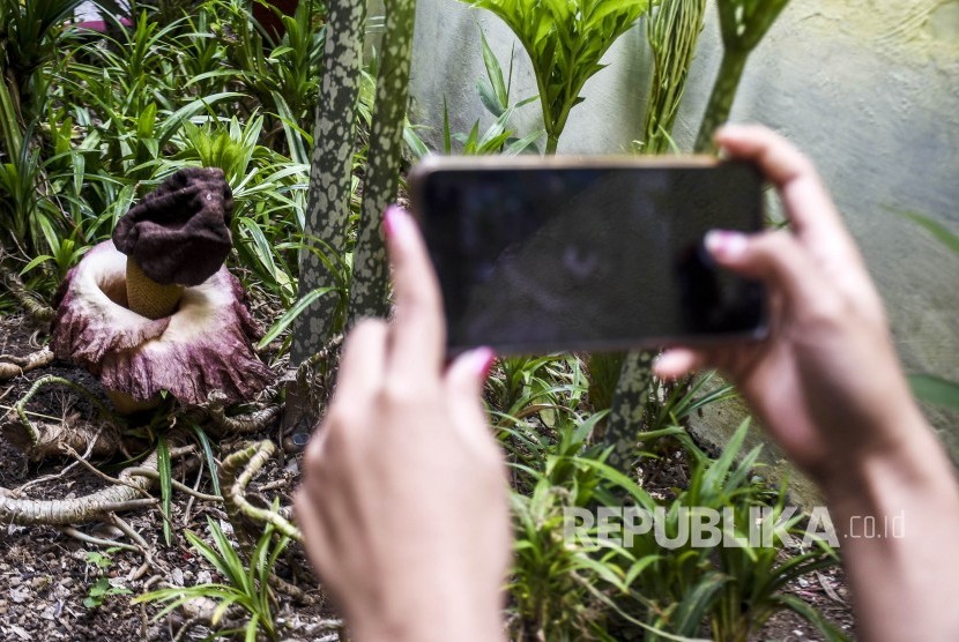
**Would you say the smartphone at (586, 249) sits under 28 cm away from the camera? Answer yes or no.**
no

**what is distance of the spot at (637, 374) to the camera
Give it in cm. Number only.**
79.4

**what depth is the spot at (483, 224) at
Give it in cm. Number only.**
60.4

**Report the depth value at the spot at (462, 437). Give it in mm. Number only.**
537

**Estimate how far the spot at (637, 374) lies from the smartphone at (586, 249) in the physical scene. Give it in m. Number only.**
0.182

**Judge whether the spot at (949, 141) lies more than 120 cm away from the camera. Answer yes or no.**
no

